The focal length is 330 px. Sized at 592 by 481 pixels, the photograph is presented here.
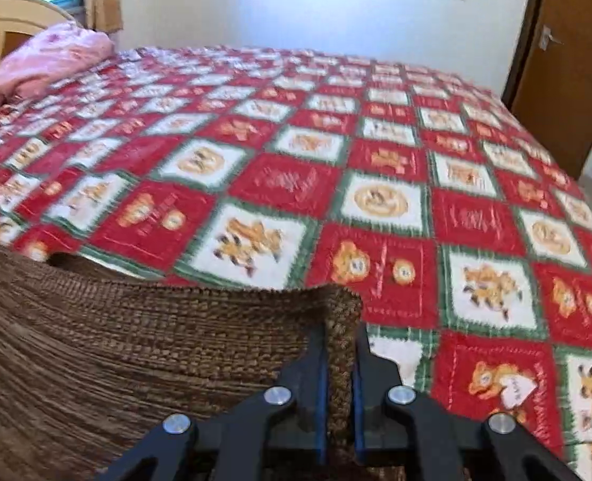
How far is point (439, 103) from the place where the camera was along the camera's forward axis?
1.846 ft

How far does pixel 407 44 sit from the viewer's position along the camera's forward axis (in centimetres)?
166.5

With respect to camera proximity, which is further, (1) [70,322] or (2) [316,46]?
(2) [316,46]

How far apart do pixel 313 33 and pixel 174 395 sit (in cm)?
211.5

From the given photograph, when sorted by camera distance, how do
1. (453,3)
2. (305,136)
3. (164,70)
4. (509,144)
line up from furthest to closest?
(453,3) > (164,70) > (509,144) > (305,136)

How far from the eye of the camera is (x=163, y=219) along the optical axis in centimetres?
27.0

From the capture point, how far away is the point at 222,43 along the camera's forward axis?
6.109ft

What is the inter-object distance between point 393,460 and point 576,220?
42.6cm

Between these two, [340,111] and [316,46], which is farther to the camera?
[316,46]

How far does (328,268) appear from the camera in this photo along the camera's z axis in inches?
9.40

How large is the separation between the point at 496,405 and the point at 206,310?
0.173m

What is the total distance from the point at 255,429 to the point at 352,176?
11.89 inches

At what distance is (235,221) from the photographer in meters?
0.273

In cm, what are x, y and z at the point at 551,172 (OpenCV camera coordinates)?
(41.5, -11.8, 40.7)

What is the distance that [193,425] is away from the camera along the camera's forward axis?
63mm

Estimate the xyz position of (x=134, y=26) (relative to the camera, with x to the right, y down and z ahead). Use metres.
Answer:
(-1.113, -1.396, 1.617)

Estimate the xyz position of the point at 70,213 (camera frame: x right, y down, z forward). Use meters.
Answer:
(-0.228, -0.028, 0.269)

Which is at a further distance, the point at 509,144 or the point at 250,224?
the point at 509,144

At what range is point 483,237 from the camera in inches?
10.57

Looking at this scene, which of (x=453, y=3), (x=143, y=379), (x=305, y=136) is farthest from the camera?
(x=453, y=3)

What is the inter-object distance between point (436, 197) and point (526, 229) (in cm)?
10.6

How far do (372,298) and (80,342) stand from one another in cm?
18.9

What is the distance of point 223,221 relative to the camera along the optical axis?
27.2 cm
